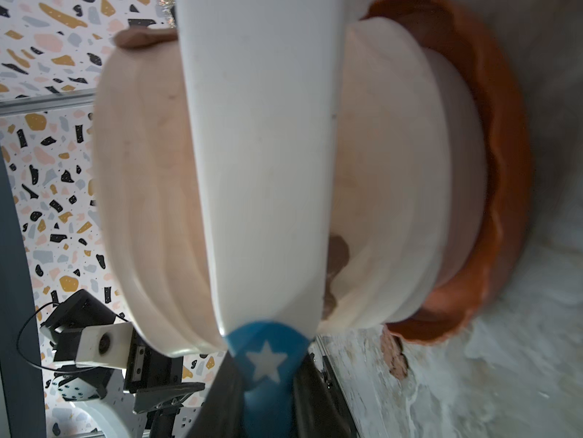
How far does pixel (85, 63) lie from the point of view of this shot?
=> 58.7 centimeters
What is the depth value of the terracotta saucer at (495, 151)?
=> 9.3 centimeters
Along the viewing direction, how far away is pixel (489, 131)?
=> 9.6 centimeters
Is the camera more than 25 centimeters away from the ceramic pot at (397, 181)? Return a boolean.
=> false
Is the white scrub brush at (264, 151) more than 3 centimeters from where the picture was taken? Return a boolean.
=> true
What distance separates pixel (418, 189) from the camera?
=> 10.3 centimeters
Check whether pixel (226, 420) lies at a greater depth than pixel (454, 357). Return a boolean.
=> false
